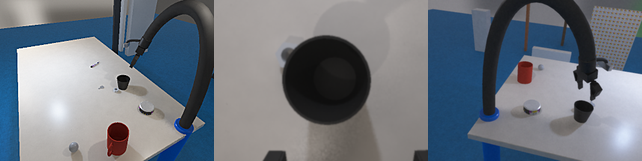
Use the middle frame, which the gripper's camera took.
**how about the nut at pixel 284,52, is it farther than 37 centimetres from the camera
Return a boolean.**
False

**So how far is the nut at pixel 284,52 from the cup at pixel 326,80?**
6.7 centimetres.

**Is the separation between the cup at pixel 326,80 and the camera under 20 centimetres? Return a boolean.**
False

